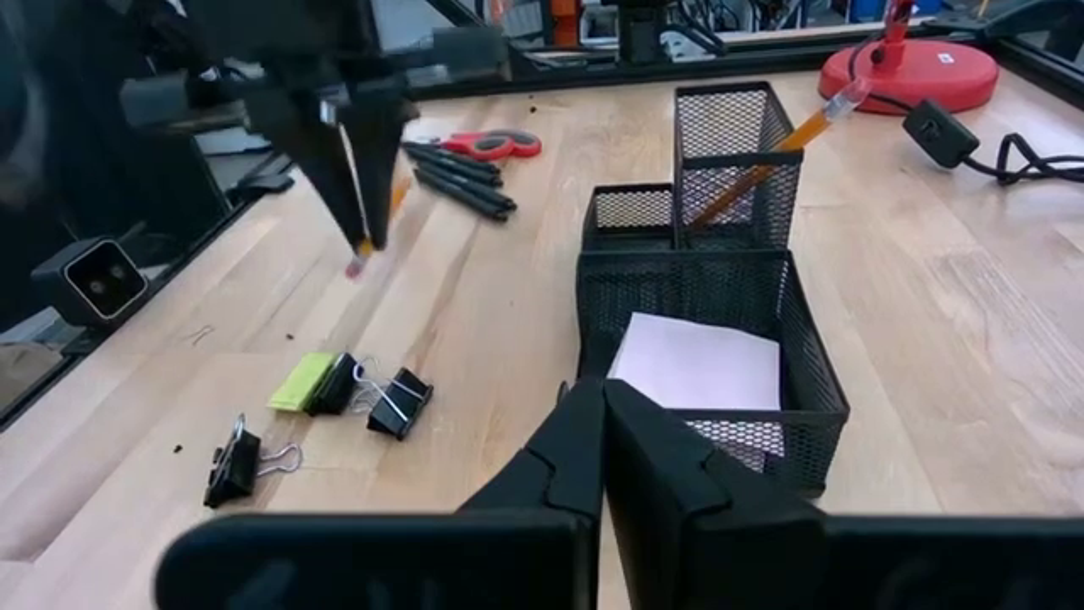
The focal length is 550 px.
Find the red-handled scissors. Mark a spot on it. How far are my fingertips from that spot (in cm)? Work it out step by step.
Where the fingertips would meet: pixel (597, 399), depth ≈ 10.9 cm
Red-handled scissors: pixel (495, 144), depth ≈ 52.4 cm
Ahead = object depth - fingertip depth = 52.4 - 10.9 = 41.5 cm
Right of the fingertips ≈ -5.8 cm
Down from the fingertips ≈ -17.3 cm
Straight-line distance = √(ahead² + right² + down²) = √(41.5² + (-5.8)² + (-17.3)²) = 45.3 cm
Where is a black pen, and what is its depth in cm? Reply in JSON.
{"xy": [468, 185], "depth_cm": 46.6}
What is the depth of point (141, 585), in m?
0.226
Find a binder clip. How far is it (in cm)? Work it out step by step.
Position in the image: (409, 392)
Opposite edges: (369, 429), (408, 371)
Apparent span = √((408 - 369)² + (429 - 371)²) = 70 px
Actual span ≈ 3.5 cm
Distance from the camera = focal length × actual span / apparent span = 550 × 3.5 / 70 = 27.5 cm
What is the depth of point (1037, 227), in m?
0.343
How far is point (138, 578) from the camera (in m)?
0.229
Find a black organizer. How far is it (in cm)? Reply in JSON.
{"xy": [708, 277], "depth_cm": 27.6}
